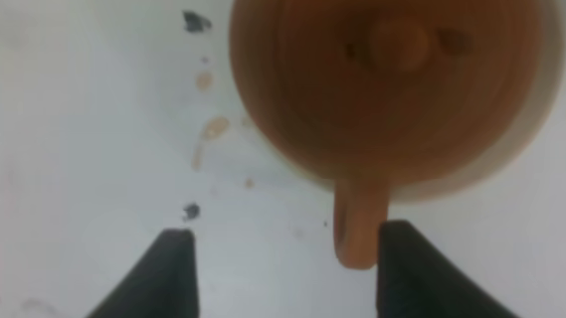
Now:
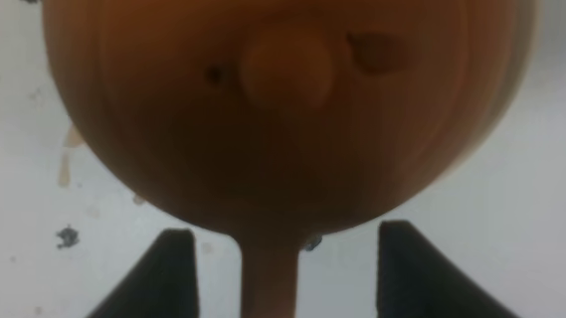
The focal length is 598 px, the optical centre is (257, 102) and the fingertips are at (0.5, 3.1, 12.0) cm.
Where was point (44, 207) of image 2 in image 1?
[177, 185]
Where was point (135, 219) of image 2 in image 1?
[245, 200]
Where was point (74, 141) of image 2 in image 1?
[207, 136]
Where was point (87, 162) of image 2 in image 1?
[214, 152]
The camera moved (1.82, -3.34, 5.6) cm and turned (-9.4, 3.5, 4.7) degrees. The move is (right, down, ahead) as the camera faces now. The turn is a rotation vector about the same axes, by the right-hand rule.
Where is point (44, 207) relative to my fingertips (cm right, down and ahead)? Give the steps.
In image 1: (177, 185)
Lens distortion: small
With the camera's turn undone = (177, 185) rotated by (9.4, -3.5, -4.7) degrees = (144, 95)
Shift in y = 95 - 207 = -112 px
Pixels from centre = 95 - 102 = -7 px
Depth = (focal length * move down - pixels from centre * move ahead) / shift = (598 * (-3.34) - (-7) * 5.6) / (-112) = (-1997.32 - (-39.2)) / (-112) = -1958.12 / (-112) = 17.5 cm
Right of the camera = (x - centre x) * depth / focal length = (44 - 257) * 17.5 / 598 = -6.2 cm
Down from the camera = (y - centre y) * depth / focal length = (207 - 102) * 17.5 / 598 = 3.1 cm
Offset = (right, down, depth) - fingertips = (-6.2, 3.1, 17.5) - (0.5, 3.1, 12.0) = (-6.7, 0.0, 5.5) cm
If I closed now, would that point be between the fingertips? no
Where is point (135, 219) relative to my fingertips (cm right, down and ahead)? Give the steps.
In image 1: (245, 200)
Lens distortion: small
With the camera's turn undone = (245, 200) rotated by (9.4, -3.5, -4.7) degrees = (213, 103)
Shift in y = 103 - 219 = -116 px
Pixels from centre = 103 - 102 = 1 px
Depth = (focal length * move down - pixels from centre * move ahead) / shift = (598 * (-3.34) - 1 * 5.6) / (-116) = (-1997.32 - 5.6) / (-116) = -2002.92 / (-116) = 17.3 cm
Right of the camera = (x - centre x) * depth / focal length = (135 - 257) * 17.3 / 598 = -3.5 cm
Down from the camera = (y - centre y) * depth / focal length = (219 - 102) * 17.3 / 598 = 3.4 cm
Offset = (right, down, depth) - fingertips = (-3.5, 3.4, 17.3) - (0.5, 3.1, 12.0) = (-4.0, 0.3, 5.3) cm
If I closed now, would that point be between the fingertips? no
